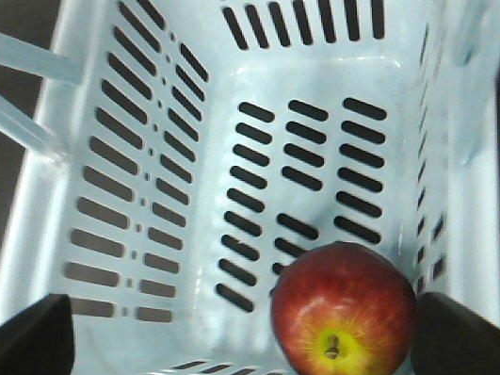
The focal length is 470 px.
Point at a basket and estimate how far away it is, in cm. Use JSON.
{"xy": [212, 140], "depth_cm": 36.5}
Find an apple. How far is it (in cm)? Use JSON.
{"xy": [344, 305], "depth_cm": 24.3}
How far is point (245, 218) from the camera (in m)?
0.350
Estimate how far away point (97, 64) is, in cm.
25.0
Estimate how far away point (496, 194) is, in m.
0.174
